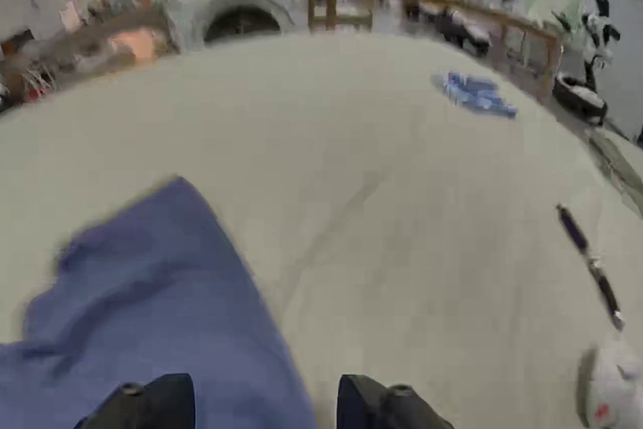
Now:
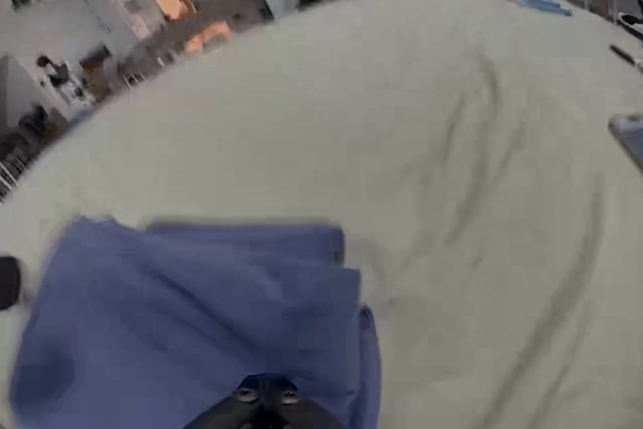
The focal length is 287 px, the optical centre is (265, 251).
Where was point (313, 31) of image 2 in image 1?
[155, 116]
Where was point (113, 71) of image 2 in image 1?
[30, 59]
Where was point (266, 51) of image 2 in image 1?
[90, 147]
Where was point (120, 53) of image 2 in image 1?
[42, 37]
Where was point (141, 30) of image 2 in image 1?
[68, 17]
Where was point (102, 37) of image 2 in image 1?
[29, 17]
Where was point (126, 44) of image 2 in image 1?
[50, 29]
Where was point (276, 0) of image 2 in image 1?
[185, 22]
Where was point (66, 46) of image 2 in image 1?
out of view
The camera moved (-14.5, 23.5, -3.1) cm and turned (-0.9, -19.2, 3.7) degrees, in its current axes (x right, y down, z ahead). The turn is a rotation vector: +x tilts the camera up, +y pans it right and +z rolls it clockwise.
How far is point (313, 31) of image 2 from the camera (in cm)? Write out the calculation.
Match in image 1: (155, 116)
Lens distortion: too large to triangulate
Estimated depth ≈ 47.2 cm
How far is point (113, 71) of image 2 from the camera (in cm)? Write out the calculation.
Match in image 1: (30, 59)
Lens distortion: too large to triangulate
Estimated depth ≈ 387.1 cm
